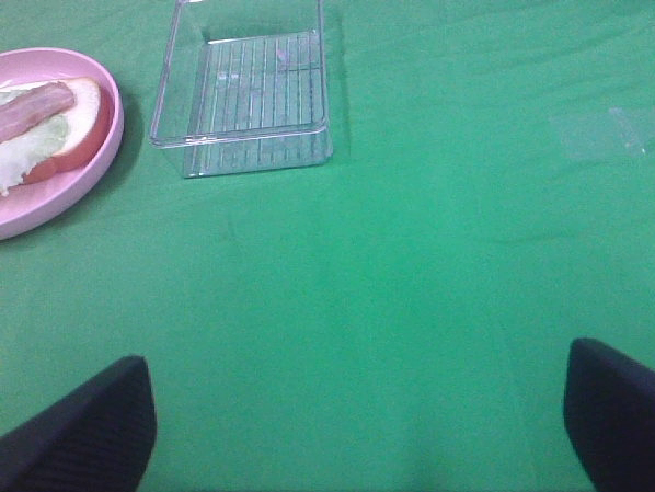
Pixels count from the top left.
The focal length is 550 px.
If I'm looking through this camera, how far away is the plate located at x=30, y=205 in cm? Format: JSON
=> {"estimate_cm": 42.5}
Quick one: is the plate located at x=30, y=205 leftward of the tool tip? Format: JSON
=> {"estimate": true}
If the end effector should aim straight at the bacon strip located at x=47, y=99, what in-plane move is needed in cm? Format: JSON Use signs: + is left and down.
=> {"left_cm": 24.0, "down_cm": -2.1}
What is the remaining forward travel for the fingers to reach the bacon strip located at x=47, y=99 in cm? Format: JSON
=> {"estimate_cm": 36.9}
